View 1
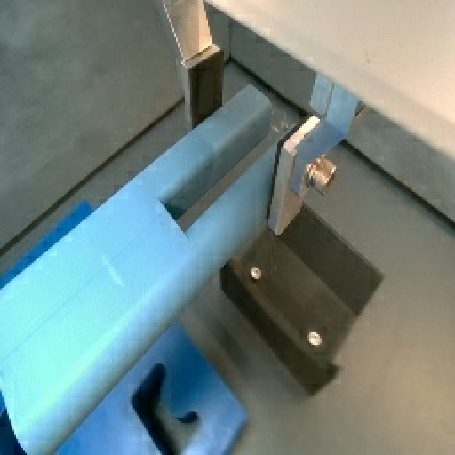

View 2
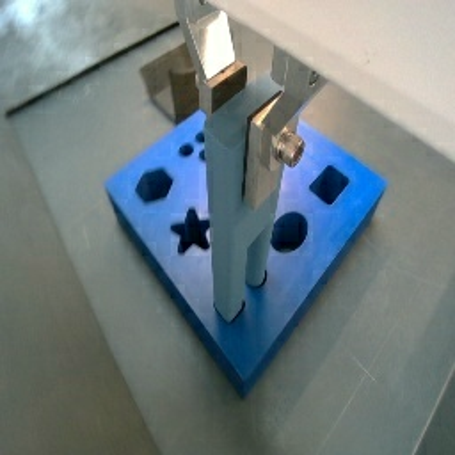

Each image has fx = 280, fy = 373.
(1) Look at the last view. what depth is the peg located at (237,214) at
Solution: 15.0cm.
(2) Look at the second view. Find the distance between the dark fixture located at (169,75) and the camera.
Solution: Maybe 39.4cm.
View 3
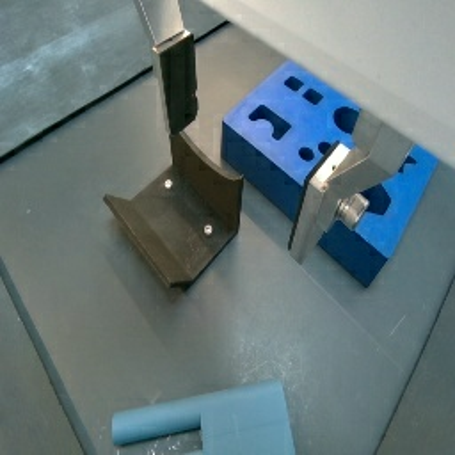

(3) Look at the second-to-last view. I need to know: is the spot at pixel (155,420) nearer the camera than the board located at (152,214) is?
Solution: Yes.
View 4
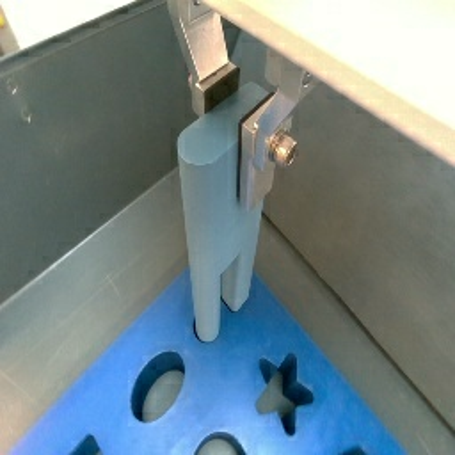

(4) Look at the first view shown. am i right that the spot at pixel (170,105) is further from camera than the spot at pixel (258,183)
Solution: Yes.
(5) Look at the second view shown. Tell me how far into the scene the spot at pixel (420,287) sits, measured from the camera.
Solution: About 29.9cm.
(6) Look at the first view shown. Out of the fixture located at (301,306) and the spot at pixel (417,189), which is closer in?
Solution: The fixture located at (301,306) is closer to the camera.
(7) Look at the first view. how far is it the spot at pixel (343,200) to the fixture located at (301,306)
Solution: That's roughly 12.7cm.
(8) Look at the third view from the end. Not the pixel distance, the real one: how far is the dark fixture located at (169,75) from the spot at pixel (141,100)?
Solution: I'd say 11.4cm.
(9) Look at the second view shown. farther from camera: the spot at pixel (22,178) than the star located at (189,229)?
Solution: Yes.
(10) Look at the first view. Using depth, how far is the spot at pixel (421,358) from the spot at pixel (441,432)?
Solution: About 4.7cm, straight-line.
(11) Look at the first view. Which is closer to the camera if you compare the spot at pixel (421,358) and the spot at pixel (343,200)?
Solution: The spot at pixel (421,358), by the look of it.
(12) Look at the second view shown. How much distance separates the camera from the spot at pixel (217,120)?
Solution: Approximately 12.4cm.
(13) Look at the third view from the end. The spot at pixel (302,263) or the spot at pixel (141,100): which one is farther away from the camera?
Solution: The farther one is the spot at pixel (141,100).
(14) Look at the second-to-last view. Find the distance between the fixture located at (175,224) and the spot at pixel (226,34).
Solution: My estimate is 36.1cm.
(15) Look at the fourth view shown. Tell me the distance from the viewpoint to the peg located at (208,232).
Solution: The camera is 14.6cm from the peg located at (208,232).
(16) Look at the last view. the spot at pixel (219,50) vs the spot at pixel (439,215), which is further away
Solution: I think the spot at pixel (439,215).
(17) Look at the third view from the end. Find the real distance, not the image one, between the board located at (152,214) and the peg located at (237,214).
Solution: Approximately 16.8cm.
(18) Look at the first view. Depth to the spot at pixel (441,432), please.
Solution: The camera is 24.0cm from the spot at pixel (441,432).
